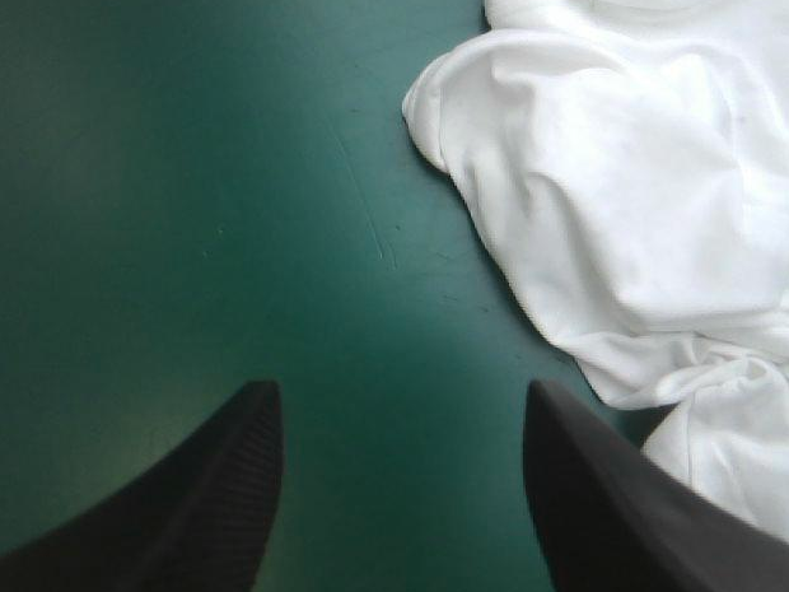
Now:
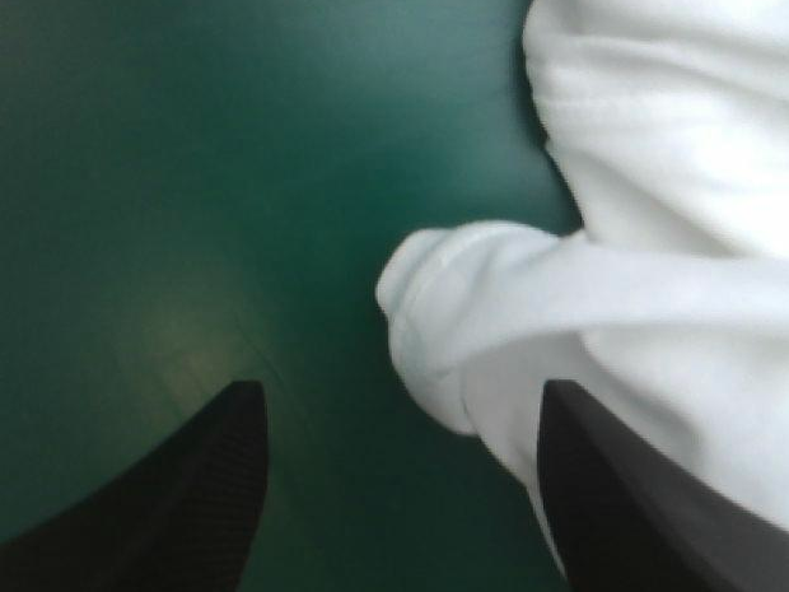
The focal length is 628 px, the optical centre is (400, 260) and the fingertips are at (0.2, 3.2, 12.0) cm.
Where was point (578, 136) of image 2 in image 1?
[503, 17]
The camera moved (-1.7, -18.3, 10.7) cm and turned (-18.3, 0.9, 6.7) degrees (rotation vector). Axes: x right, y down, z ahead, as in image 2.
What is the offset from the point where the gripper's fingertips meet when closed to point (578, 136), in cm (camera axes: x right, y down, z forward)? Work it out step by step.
Match in image 1: (503, 17)
Lens distortion: small
Without the rotation = (503, 17) rotated by (18.3, -0.9, -6.7) degrees = (465, -269)
Shift in y = -269 - 136 = -405 px
Pixels from centre = -269 - 260 = -529 px
Depth = (focal length · move down - pixels from centre · move ahead) / shift = (628 · (-18.3) - (-529) · 10.7) / (-405) = (-11492.4 - (-5660.3)) / (-405) = -5832.1 / (-405) = 14.4 cm
Right of the camera = (x - centre x) · depth / focal length = (578 - 400) · 14.4 / 628 = 4.1 cm
Down from the camera = (y - centre y) · depth / focal length = (136 - 260) · 14.4 / 628 = -2.8 cm
From the fingertips = (right, down, depth) - fingertips = (4.1, -2.8, 14.4) - (0.2, 3.2, 12.0) = (3.9, -6.0, 2.4) cm
Would the fingertips close on that exact spot? no
